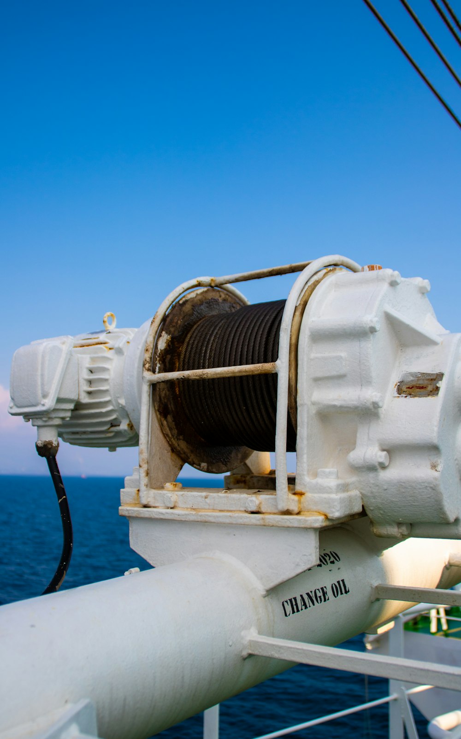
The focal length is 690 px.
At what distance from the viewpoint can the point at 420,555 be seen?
439 cm

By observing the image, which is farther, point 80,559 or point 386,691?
point 80,559

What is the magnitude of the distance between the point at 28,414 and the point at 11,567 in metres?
34.1

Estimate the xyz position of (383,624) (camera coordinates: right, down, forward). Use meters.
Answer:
(1.03, 1.72, 4.62)

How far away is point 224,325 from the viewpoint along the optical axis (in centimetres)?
380

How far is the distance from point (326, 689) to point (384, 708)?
5.45 feet

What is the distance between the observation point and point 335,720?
17516 millimetres

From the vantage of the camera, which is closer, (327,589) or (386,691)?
(327,589)

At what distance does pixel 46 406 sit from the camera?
3957 mm

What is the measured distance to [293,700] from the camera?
712 inches

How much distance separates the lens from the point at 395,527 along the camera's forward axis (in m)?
3.27

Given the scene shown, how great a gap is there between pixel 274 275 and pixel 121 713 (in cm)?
230

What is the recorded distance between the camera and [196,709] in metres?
2.75

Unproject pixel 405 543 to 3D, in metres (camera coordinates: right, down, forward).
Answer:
(1.09, 1.09, 4.27)

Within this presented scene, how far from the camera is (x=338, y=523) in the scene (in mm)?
3113

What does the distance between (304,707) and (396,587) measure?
15549 mm

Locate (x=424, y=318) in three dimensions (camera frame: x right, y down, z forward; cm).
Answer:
(102, -27, 362)

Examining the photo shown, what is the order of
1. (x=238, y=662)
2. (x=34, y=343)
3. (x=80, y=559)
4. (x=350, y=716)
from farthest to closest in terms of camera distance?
(x=80, y=559) → (x=350, y=716) → (x=34, y=343) → (x=238, y=662)

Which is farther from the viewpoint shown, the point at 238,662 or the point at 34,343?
the point at 34,343

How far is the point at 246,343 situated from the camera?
356 cm

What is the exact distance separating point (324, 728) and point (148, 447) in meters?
15.9

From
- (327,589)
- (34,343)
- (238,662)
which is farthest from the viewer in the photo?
(34,343)

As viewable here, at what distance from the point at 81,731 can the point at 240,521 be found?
126 cm
